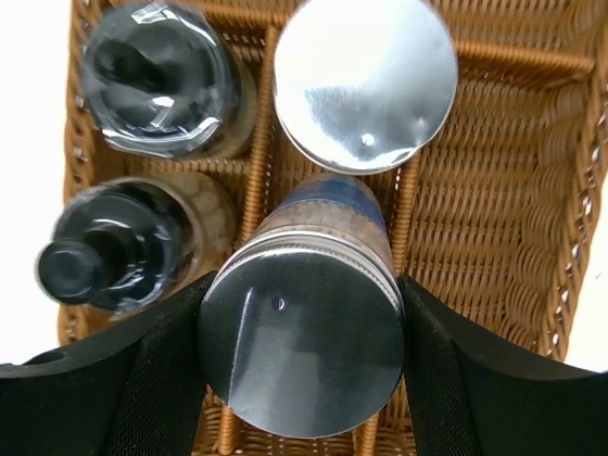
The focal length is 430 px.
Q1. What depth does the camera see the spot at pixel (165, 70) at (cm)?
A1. 16.7

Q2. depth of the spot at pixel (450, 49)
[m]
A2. 0.126

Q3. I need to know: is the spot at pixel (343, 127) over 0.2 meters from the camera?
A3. No.

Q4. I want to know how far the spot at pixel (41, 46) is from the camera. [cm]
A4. 28.6

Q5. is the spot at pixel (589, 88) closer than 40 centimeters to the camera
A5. Yes.

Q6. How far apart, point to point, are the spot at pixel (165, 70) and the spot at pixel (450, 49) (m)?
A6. 0.106

